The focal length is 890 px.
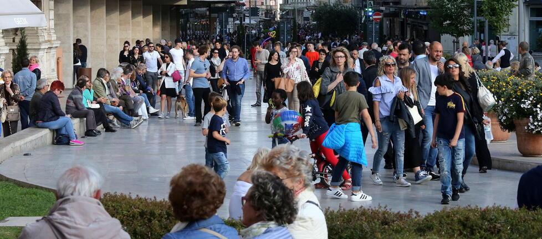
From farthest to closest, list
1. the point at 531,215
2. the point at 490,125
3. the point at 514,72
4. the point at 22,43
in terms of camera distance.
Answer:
the point at 22,43, the point at 514,72, the point at 490,125, the point at 531,215

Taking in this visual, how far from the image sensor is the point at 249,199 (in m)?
4.59

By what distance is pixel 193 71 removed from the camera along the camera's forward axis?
57.7 ft

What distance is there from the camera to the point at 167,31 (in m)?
54.7

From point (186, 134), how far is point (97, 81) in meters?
2.22

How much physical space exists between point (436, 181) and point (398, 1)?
66.8 metres

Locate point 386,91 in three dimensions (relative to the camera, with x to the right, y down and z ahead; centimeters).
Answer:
(139, -34, 1074)

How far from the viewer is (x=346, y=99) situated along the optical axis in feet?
32.9

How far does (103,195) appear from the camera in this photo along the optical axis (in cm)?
795

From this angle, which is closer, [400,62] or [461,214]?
[461,214]

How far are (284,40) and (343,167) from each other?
3363cm

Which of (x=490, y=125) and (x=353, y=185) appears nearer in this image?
(x=353, y=185)

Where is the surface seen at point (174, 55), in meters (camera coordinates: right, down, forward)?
(-2.45, -1.63, 22.72)

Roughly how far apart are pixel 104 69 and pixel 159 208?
11.2 m

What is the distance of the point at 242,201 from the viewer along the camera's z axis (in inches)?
263

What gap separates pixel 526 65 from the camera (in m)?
18.8

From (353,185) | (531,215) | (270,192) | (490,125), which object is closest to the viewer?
(270,192)

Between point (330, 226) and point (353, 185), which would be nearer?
point (330, 226)

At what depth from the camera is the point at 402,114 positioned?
1070 centimetres

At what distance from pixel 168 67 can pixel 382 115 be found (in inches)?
399

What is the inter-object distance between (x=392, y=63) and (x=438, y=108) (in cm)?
116

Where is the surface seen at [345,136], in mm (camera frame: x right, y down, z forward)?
(825, 187, 9867)

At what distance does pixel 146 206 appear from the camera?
7.12 meters
